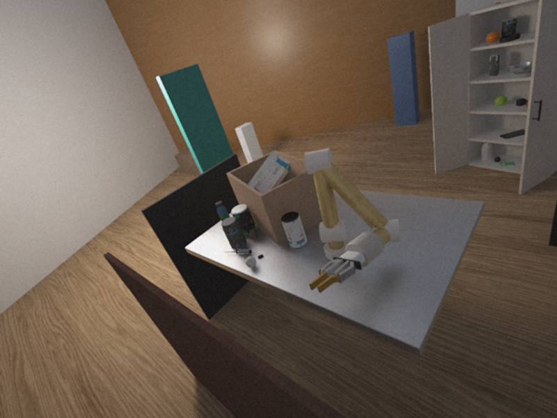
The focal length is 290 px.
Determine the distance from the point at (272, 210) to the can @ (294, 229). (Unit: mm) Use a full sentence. As the crow flies, the point at (272, 210) to the can @ (294, 229) is 103 millimetres.
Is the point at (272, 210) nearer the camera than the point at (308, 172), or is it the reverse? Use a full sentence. In this photo, of the point at (272, 210) and the point at (308, 172), the one closer to the camera is the point at (308, 172).
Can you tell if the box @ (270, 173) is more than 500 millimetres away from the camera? yes
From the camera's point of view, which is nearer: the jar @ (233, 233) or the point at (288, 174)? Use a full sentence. Of the two, the jar @ (233, 233) and the point at (288, 174), the one nearest the camera is the jar @ (233, 233).
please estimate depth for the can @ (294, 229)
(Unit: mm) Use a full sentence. The estimated depth of the can @ (294, 229) from the camera is 1017 millimetres.
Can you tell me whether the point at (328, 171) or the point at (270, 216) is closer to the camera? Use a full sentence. Weighing the point at (328, 171) against the point at (270, 216) for camera distance, the nearer is the point at (328, 171).
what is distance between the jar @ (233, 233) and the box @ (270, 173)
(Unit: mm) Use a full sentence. A string stretched from the jar @ (233, 233) to the box @ (270, 173) would measure 271 millimetres.
